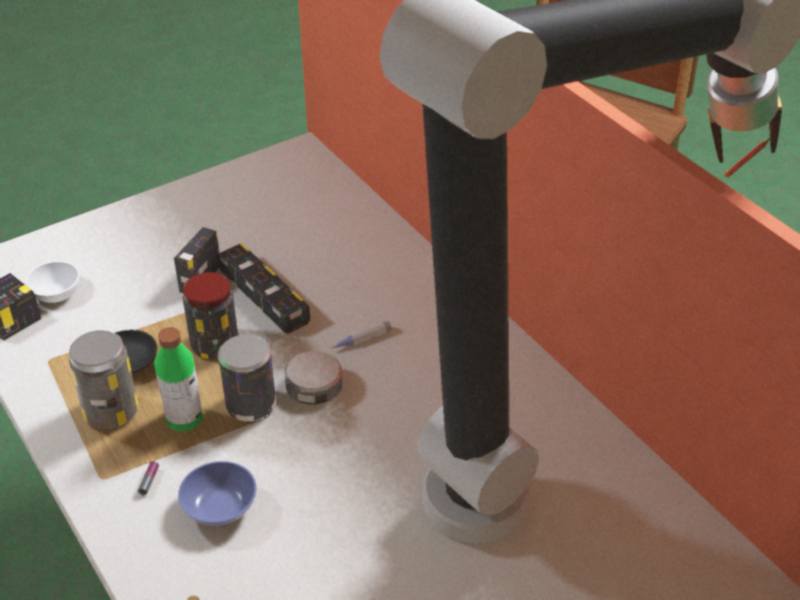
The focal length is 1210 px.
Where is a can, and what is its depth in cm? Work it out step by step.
Position in the image: (313, 377)
Opposite edges: (285, 378), (342, 378)
Span in the image = 342 − 285 = 57 px
Physical span ≈ 8.3 cm
Depth = focal length × physical span / span in the image = 1210 × 8.3 / 57 = 176.2 cm
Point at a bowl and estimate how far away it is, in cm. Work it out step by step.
Position in the image: (217, 492)
Opposite edges: (178, 493), (255, 493)
Span in the image = 255 − 178 = 77 px
Physical span ≈ 10.2 cm
Depth = focal length × physical span / span in the image = 1210 × 10.2 / 77 = 160.3 cm
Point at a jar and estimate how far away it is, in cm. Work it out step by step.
Position in the image: (209, 313)
Opposite edges: (186, 319), (234, 311)
Span in the image = √((234 − 186)² + (319 − 311)²) = 49 px
Physical span ≈ 7.0 cm
Depth = focal length × physical span / span in the image = 1210 × 7.0 / 49 = 172.9 cm
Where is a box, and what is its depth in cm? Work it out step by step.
Position in the image: (197, 256)
Opposite edges: (178, 282), (217, 239)
Span in the image = √((217 − 178)² + (282 − 239)²) = 58 px
Physical span ≈ 9.6 cm
Depth = focal length × physical span / span in the image = 1210 × 9.6 / 58 = 200.3 cm
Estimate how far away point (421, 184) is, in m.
1.996
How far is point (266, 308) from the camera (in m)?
1.904
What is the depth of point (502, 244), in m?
1.280
